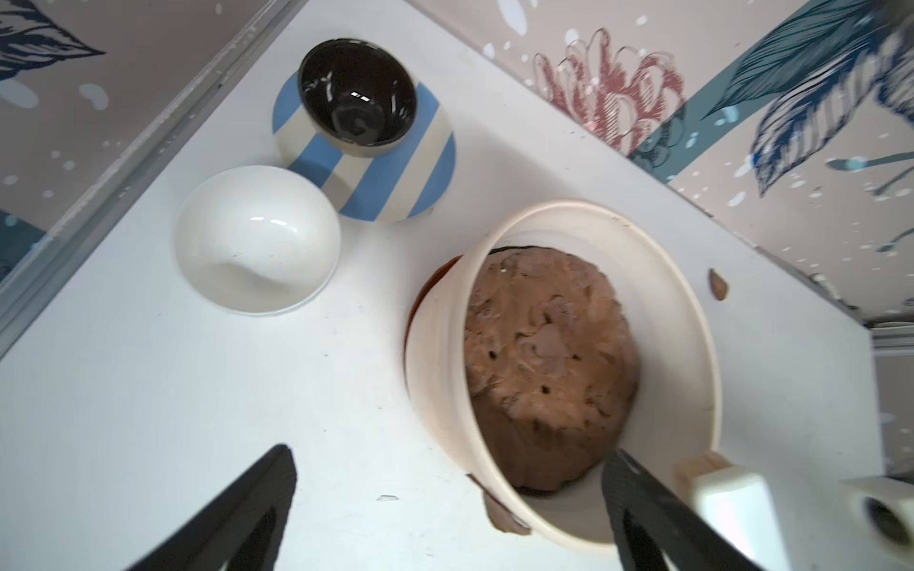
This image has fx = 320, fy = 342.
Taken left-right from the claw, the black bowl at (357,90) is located 0.101 metres to the left.
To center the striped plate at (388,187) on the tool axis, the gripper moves 0.070 metres to the left and 0.011 metres up.
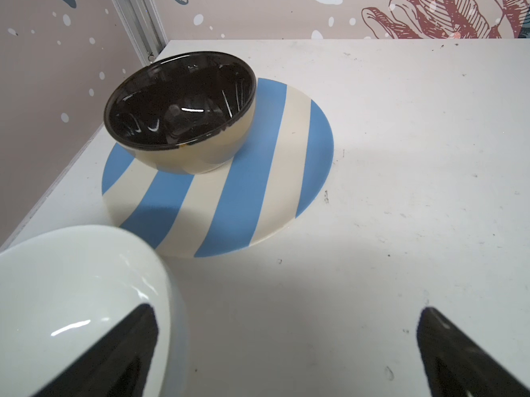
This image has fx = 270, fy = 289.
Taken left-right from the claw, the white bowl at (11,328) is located 0.135 metres to the left.
